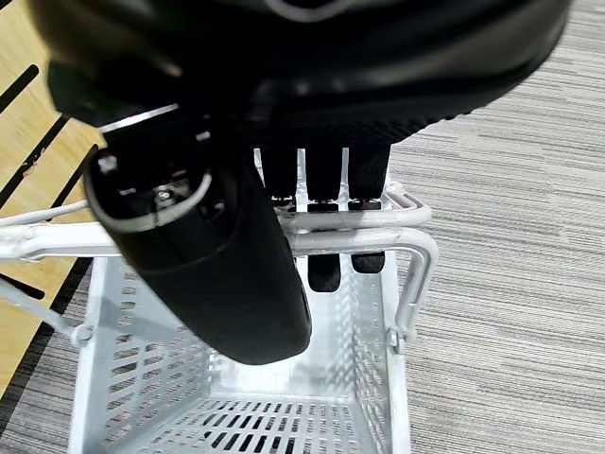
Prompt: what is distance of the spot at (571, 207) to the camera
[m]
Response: 0.772 metres.

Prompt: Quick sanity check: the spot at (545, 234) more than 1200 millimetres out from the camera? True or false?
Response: False.

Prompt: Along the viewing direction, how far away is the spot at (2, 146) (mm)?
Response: 435 millimetres.

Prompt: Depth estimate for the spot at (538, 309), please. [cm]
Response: 63.4 centimetres.

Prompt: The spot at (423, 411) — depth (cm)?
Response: 54.3 centimetres.

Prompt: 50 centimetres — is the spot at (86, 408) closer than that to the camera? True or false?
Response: True.

